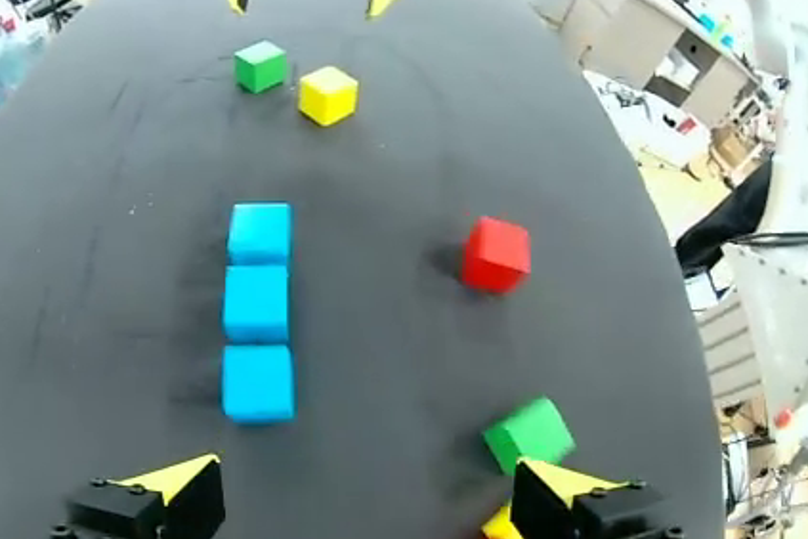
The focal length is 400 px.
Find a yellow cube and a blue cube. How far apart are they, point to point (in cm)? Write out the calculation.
Yellow cube: at (329, 88), depth ~ 25.1 cm
Blue cube: at (256, 375), depth ~ 17.4 cm
Difference in the image plane ~ 18.8 cm
Depth difference = 25.1 - 17.4 = 7.7 cm
Distance = sqrt(difference in the image plane**2 + depth difference**2) = sqrt(18.8**2 + 7.7**2) = 20.3 cm
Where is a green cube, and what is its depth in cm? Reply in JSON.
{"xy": [531, 432], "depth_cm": 18.1}
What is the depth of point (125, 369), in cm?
19.2
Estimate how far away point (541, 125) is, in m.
0.319
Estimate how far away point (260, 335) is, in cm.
19.3
